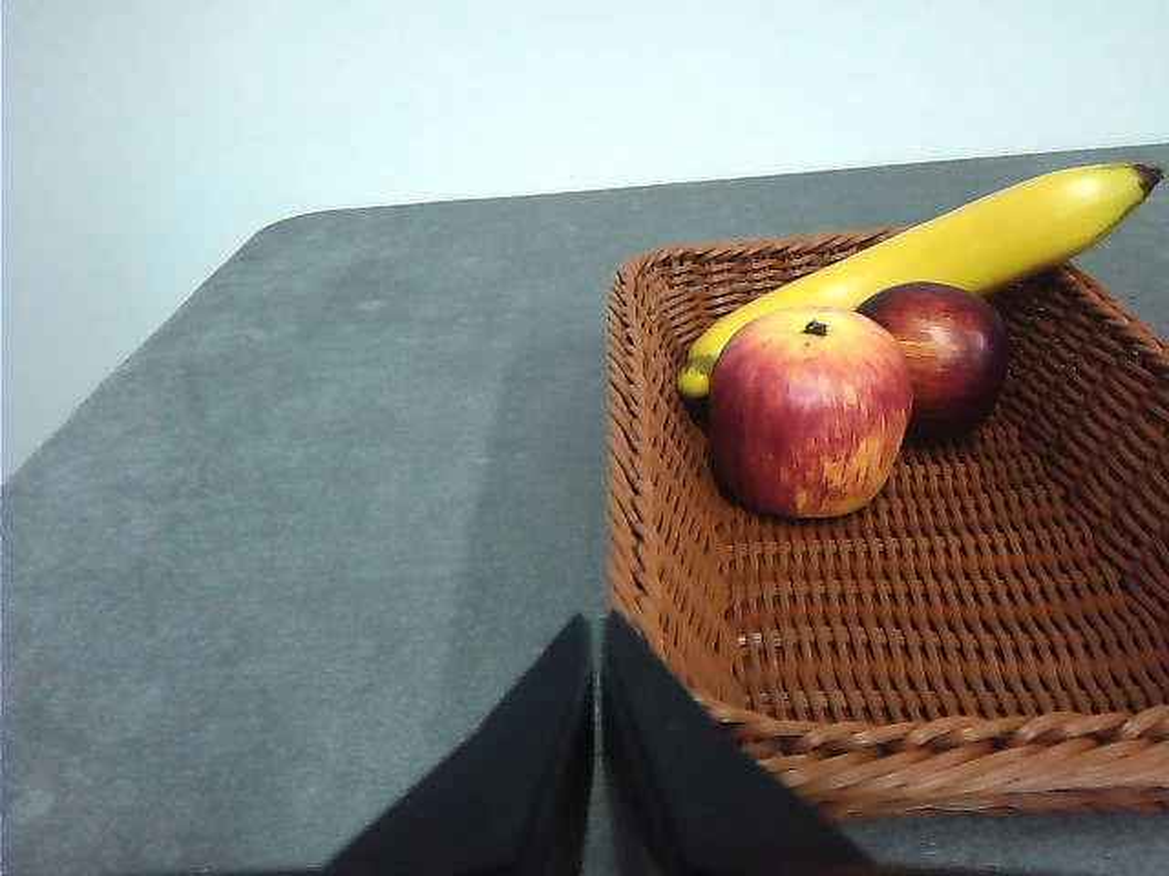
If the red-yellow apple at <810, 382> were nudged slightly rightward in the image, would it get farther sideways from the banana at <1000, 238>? no
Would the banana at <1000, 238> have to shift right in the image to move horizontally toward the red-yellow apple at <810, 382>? no
